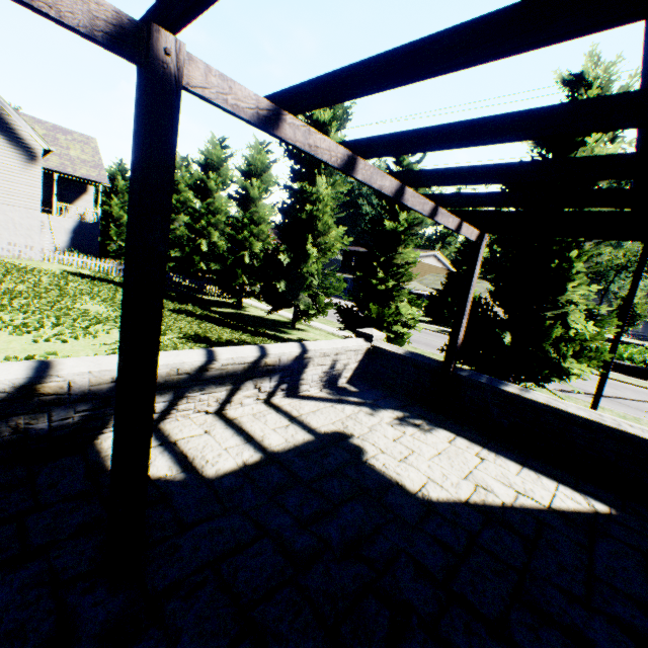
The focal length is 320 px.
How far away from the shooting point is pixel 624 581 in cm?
267

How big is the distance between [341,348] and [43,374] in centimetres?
411

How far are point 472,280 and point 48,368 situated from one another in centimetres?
540

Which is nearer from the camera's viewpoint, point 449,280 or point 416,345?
point 416,345

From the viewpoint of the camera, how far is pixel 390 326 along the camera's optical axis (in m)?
13.9

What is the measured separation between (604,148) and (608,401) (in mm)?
11035

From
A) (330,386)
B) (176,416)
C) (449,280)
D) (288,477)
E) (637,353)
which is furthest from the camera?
(449,280)

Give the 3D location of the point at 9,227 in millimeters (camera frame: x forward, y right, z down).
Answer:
(17297, -16783, -5162)

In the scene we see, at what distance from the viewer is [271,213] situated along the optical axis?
20.2m

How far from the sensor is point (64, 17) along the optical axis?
129 centimetres

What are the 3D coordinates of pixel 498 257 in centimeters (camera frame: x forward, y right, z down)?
(7519, 4053, -1539)

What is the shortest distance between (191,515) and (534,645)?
2.49 m

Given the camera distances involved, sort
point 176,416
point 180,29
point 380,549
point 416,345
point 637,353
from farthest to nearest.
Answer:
point 637,353
point 416,345
point 176,416
point 380,549
point 180,29

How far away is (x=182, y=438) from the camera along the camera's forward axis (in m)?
3.58

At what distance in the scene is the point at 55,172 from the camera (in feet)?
82.4

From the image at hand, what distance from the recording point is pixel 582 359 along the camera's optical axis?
30.9ft

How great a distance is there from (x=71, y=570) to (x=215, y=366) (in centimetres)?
231

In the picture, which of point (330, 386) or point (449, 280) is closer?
point (330, 386)

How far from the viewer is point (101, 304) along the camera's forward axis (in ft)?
36.2

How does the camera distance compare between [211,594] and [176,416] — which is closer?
[211,594]

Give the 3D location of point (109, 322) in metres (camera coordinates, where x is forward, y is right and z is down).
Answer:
(8.79, -5.81, -0.04)

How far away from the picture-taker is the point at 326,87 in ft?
6.18

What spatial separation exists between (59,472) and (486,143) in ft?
13.7
